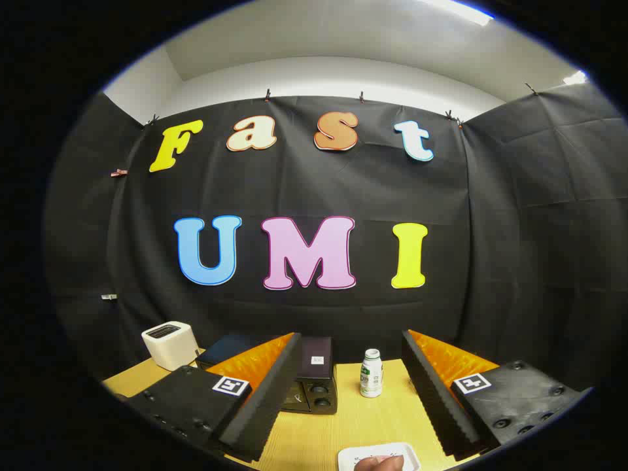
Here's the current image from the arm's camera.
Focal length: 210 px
[INFO] the small white bottle at pixel (371, 373) depth: 419 millimetres
[INFO] the spot at (187, 242) camera depth: 812 millimetres
[INFO] est. distance the spot at (410, 163) to the small white bottle at pixel (371, 373): 955 millimetres
[INFO] straight-line distance the spot at (236, 101) to the spot at (289, 200): 751 millimetres
[INFO] the spot at (330, 278) depth: 800 millimetres
[INFO] measured depth of the spot at (289, 200): 830 millimetres
